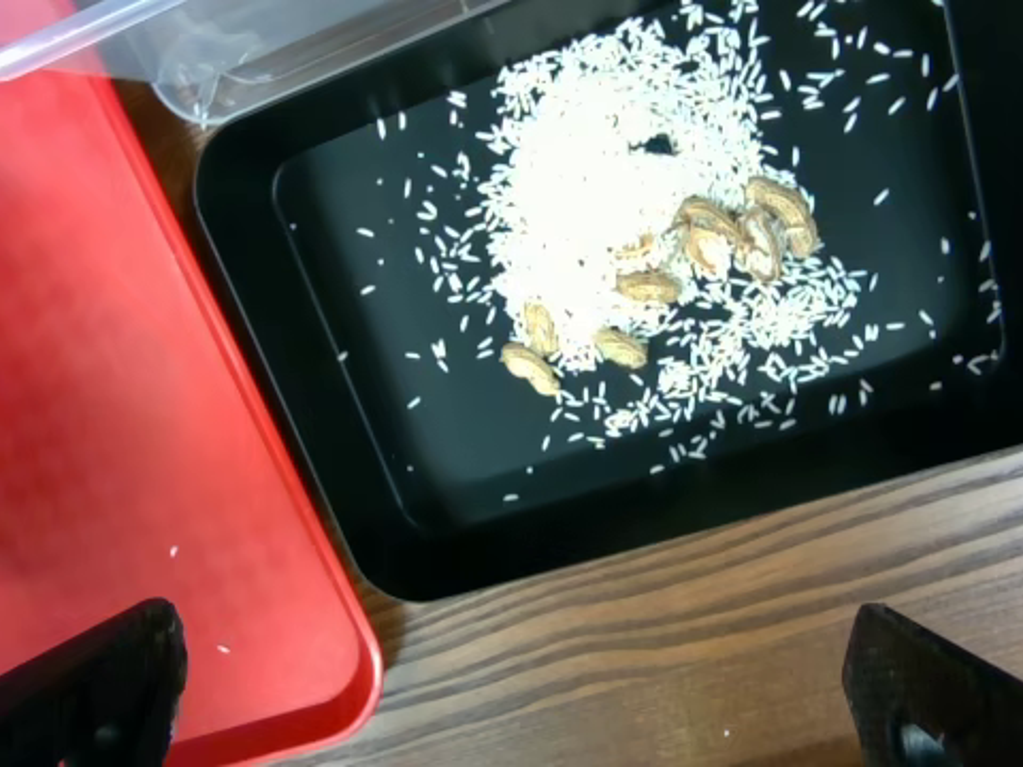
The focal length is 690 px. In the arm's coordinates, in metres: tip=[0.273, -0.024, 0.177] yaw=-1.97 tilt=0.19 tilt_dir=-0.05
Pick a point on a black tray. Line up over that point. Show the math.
Black tray: at (414, 469)
Spot straight below the gripper: (545, 354)
Error right in the image ~ -0.055 m
Error up in the image ~ -0.052 m
Image right, in the arm's axes = (cos(yaw), sin(yaw)) = (cos(-1.97), sin(-1.97)) = (-0.389, -0.921)
Image up, in the arm's axes = (-sin(yaw), cos(yaw)) = (0.921, -0.389)
Move = error right * image right + error up * image up = -0.055 * (-0.389, -0.921) + (-0.052) * (0.921, -0.389) = (-0.026, 0.071) m
Target = tip + move = (0.273, -0.024) + (-0.026, 0.071) = (0.247, 0.047) m
Length of the move = sqrt((-0.026)**2 + 0.071**2) = 0.076 m
Already lined up (within 0.02 m)? 0.076 >= 0.02, so no
